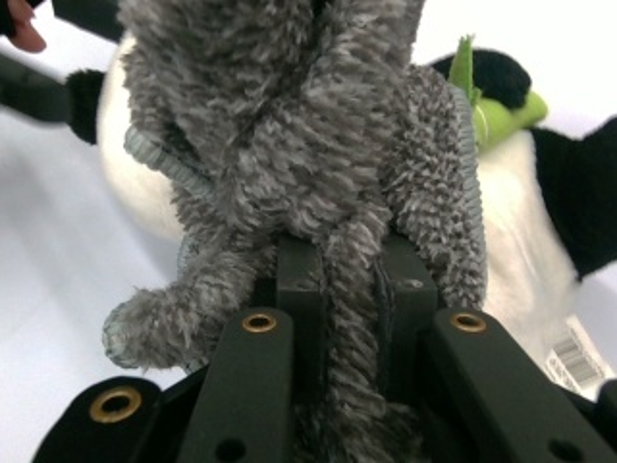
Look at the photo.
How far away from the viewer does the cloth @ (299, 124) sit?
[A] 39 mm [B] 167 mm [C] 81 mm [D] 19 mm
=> [C] 81 mm
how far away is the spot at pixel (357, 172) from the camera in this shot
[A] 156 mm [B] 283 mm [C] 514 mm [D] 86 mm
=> [D] 86 mm
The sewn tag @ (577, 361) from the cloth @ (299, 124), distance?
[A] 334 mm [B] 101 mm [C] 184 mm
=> [C] 184 mm
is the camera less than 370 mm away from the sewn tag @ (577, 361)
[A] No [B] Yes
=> [B] Yes
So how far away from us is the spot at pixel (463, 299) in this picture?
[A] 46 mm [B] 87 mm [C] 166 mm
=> [B] 87 mm
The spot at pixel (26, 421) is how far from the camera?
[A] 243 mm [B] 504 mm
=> [A] 243 mm
